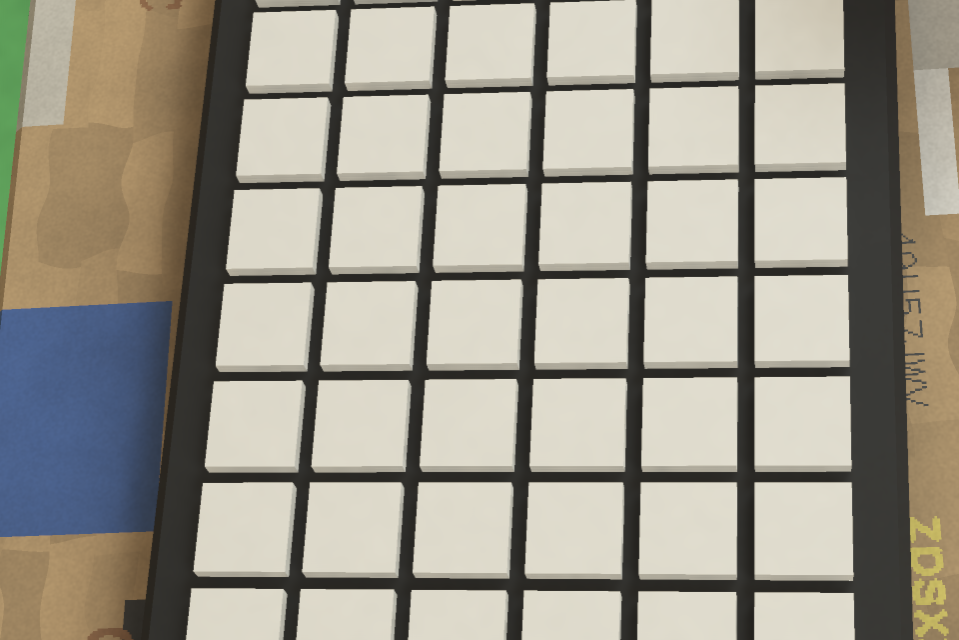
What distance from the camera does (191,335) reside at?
399 millimetres

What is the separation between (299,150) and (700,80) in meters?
0.075

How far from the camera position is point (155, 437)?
16.02 inches

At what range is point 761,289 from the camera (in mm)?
383

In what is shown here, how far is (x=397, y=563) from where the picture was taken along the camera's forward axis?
1.225 ft

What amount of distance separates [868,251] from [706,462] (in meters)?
0.049

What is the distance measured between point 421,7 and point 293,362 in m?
0.075

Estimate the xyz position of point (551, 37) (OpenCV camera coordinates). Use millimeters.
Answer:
(13, -52, 410)

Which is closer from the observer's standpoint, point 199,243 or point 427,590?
point 427,590

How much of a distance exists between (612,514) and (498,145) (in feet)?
0.243

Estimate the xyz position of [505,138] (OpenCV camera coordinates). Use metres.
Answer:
(0.005, -0.033, 0.403)

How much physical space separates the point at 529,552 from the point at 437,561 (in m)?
0.016

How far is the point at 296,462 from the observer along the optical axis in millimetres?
383

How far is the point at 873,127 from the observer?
396 millimetres

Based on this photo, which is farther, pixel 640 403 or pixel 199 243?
pixel 199 243

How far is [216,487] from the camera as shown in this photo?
38.3 cm

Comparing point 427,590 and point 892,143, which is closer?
point 427,590

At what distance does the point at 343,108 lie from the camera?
1.345 feet

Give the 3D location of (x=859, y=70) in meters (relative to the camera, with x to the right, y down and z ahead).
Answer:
(0.069, -0.045, 0.401)

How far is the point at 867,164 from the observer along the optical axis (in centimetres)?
39.3

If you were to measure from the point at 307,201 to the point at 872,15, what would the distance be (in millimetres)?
109
